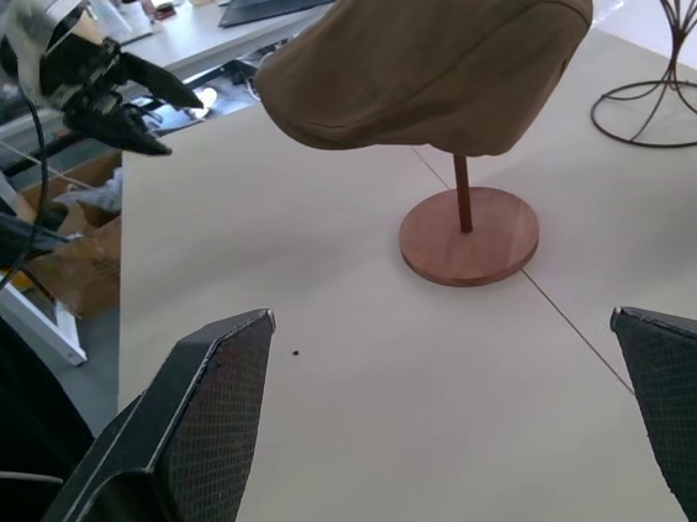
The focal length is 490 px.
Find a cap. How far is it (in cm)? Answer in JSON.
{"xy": [423, 68], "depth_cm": 30.3}
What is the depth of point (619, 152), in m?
0.56
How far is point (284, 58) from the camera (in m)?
0.34
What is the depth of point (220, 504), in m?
0.07
